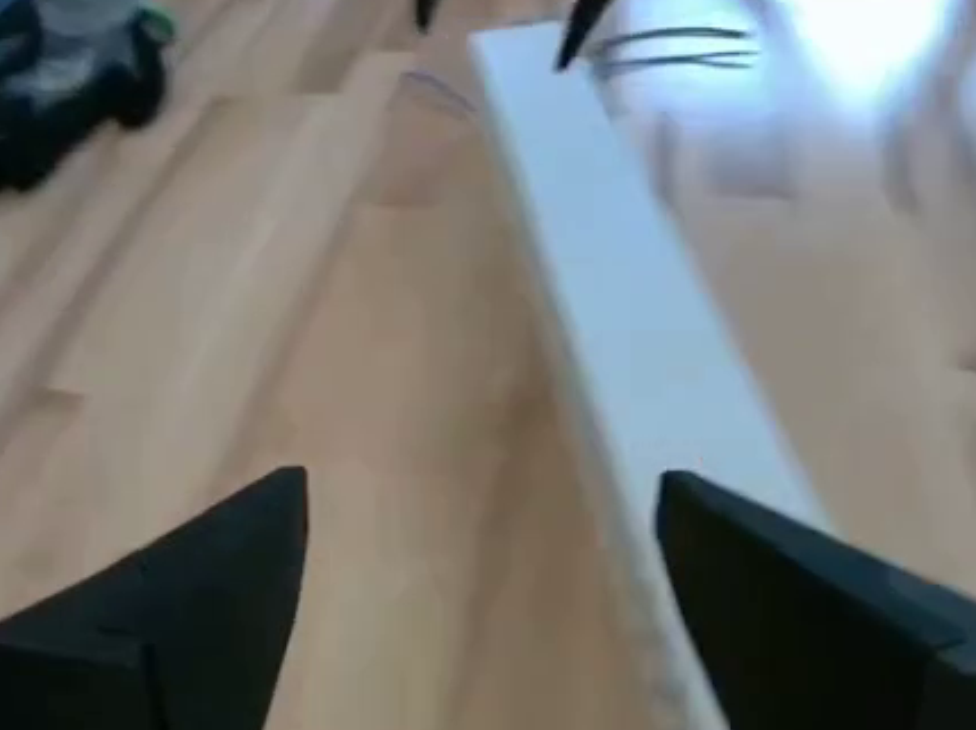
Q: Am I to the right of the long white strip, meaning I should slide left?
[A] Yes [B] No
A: [B]
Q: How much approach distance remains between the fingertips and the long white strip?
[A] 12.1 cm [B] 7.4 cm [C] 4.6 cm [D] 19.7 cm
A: [A]
